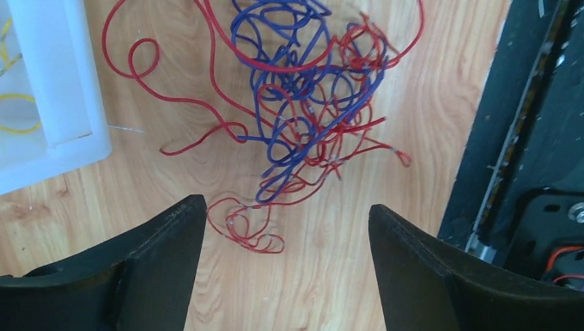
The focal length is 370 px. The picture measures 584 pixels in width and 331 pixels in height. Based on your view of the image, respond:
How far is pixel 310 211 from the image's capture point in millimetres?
254

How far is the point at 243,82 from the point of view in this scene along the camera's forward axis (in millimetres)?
212

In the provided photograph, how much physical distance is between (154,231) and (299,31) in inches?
5.45

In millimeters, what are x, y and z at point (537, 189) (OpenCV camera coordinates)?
(167, 16, 253)

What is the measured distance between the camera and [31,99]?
0.670 ft

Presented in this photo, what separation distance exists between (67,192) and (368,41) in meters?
0.211

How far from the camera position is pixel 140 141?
0.740 ft

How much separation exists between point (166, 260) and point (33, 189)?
0.189 metres

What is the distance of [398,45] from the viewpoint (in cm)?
20.6

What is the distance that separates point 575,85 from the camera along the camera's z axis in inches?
8.71

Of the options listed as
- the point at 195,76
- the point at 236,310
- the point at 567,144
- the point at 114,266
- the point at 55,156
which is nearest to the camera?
the point at 114,266

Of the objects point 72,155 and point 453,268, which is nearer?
point 453,268

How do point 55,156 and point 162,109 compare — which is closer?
point 55,156

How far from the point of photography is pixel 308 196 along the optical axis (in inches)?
9.79

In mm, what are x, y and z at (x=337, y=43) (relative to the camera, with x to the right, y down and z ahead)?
(25, -67, 203)

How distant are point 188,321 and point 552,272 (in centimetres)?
28.3

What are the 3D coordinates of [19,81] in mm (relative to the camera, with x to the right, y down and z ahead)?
(-150, -46, 200)

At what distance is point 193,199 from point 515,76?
8.41 inches

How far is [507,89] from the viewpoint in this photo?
0.784ft

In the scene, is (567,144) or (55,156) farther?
(567,144)

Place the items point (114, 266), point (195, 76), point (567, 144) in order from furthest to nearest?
point (567, 144), point (195, 76), point (114, 266)

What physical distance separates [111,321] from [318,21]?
6.77 inches

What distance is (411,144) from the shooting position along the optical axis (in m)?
0.234
